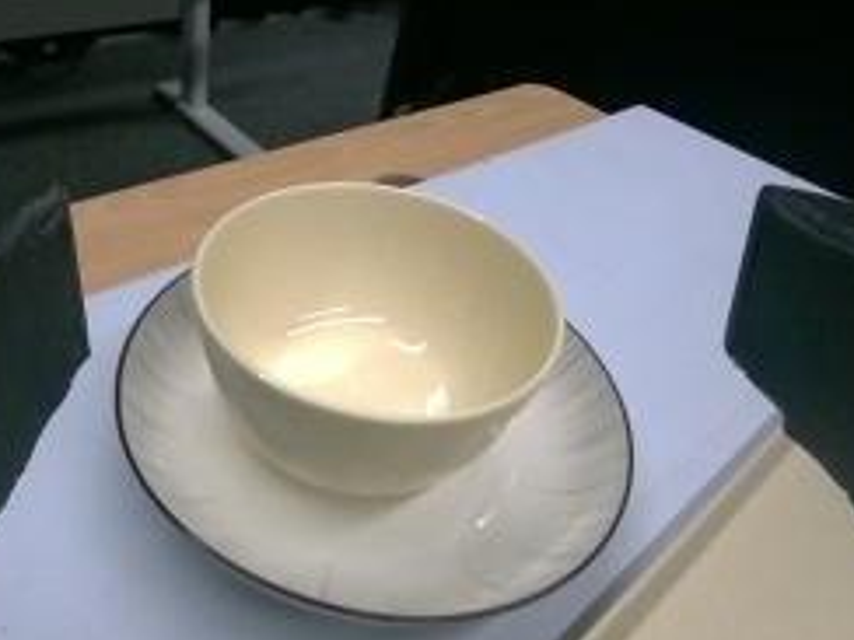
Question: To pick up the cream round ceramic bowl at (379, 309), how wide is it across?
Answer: Looks like 0.110m.

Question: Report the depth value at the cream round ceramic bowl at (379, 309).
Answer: Its depth is about 0.315m.

